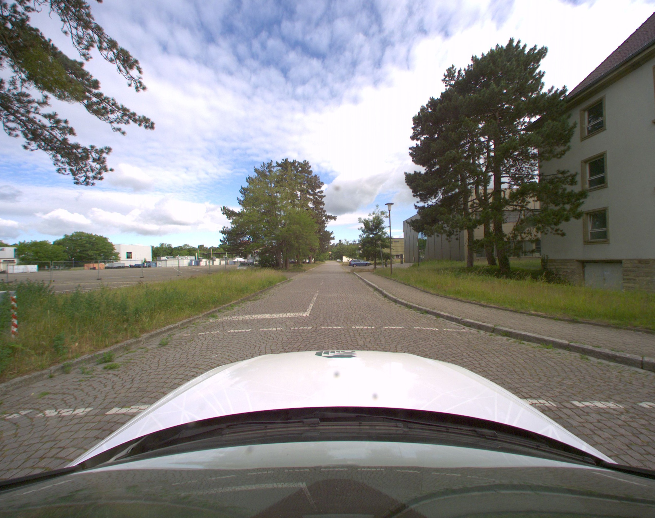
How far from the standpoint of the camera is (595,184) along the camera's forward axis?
17812mm

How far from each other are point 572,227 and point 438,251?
2258 centimetres

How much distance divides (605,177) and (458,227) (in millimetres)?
9087

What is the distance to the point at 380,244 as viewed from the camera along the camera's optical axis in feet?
91.3

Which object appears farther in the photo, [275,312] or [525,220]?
[525,220]

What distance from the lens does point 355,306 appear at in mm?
7969

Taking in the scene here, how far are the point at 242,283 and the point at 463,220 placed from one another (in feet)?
44.5

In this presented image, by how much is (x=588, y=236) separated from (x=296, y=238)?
86.9ft

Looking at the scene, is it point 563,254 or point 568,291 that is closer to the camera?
point 568,291

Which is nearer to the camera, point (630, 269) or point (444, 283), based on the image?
point (444, 283)

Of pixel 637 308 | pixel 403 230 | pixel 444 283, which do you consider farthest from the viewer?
pixel 403 230

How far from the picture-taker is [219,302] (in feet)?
29.1

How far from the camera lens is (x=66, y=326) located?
463 centimetres

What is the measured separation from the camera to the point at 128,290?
34.1 feet

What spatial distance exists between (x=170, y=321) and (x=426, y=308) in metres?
6.96

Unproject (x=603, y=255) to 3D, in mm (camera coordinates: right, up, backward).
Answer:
(17262, 137, -15590)

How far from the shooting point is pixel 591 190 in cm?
1619

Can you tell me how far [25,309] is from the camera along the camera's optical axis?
4097 mm

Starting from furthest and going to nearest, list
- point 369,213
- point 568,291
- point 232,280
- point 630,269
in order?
point 369,213 > point 630,269 > point 232,280 > point 568,291

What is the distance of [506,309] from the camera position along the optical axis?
6.75m

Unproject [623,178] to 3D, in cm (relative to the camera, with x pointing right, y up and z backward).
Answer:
(1712, 456, -1440)

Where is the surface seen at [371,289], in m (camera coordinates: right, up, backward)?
(2.07, -1.68, -12.99)

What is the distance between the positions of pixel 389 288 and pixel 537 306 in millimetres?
5837
